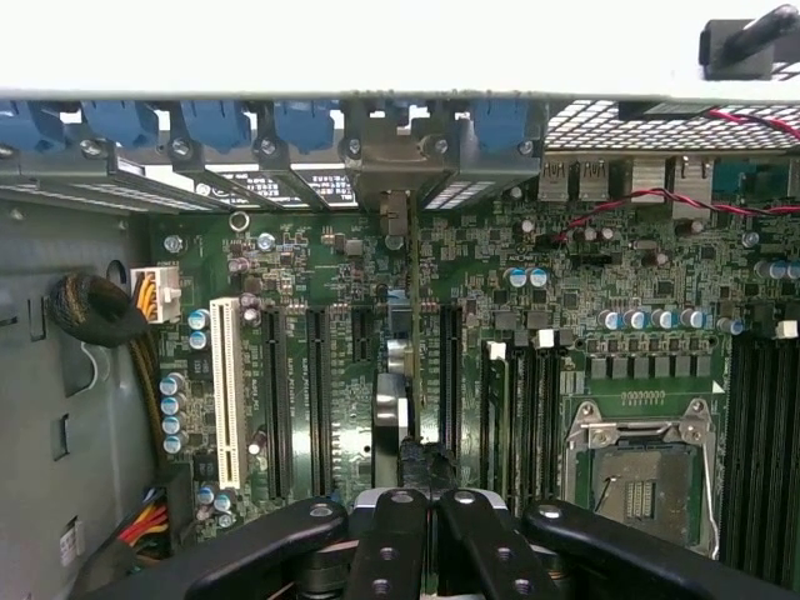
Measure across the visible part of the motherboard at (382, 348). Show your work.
Actual size: about 27.5 cm
Opposite edges: (160, 341), (732, 360)
Size in the image = sqrt((732 - 160)^2 + (360 - 341)^2) = 572 px
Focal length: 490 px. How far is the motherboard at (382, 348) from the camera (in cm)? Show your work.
Depth = focal length * actual size / size in the image = 490 * 27.5 / 572 = 23.6 cm
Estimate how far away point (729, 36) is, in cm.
7.7
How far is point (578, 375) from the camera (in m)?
0.236
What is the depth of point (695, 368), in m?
0.236
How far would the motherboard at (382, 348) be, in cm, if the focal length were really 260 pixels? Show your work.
Depth = focal length * actual size / size in the image = 260 * 27.5 / 572 = 12.5 cm
